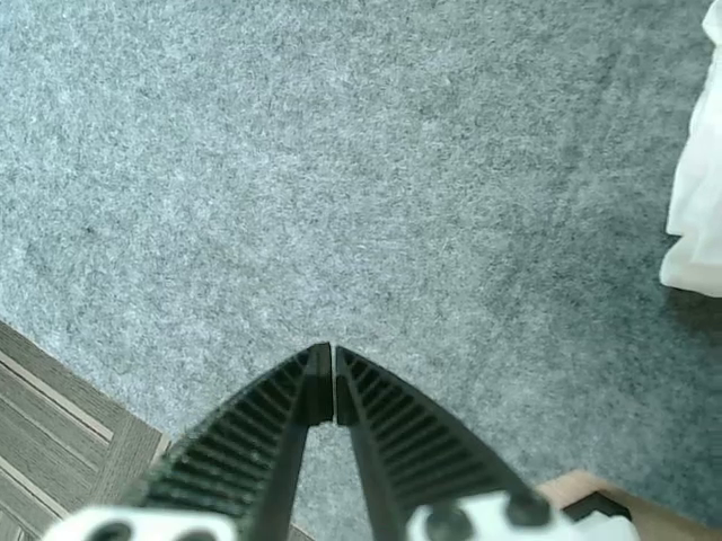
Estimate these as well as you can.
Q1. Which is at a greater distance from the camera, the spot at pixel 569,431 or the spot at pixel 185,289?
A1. spot at pixel 185,289

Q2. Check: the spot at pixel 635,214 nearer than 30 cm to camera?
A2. Yep

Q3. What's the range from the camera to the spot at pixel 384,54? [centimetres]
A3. 23.0

